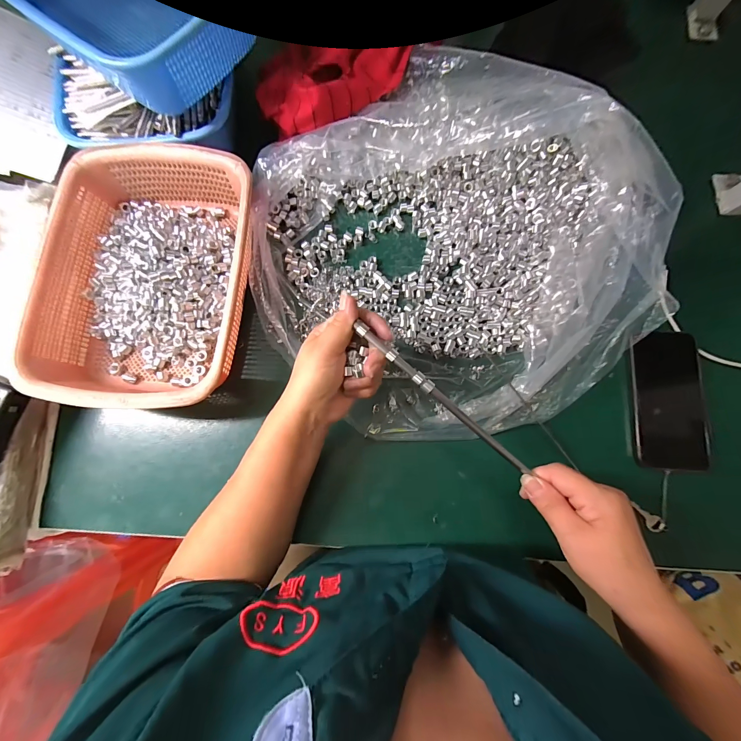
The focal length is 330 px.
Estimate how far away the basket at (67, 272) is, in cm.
37.8
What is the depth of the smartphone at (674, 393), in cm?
38.0
